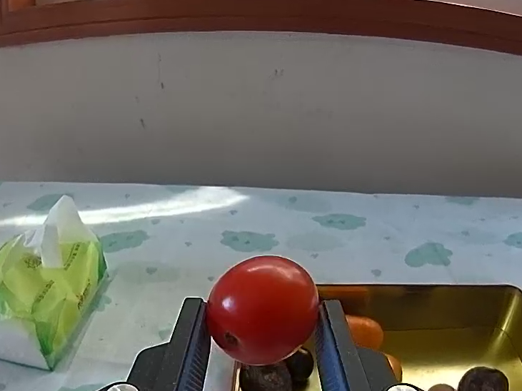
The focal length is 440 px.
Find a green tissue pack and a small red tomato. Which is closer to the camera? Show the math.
Green tissue pack: pixel (22, 305), depth ≈ 29.3 cm
Small red tomato: pixel (264, 305), depth ≈ 10.7 cm
Compare the depths: 10.7 < 29.3
Closer: small red tomato
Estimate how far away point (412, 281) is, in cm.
42.6
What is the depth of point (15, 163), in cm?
78.9
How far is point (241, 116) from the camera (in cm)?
71.3
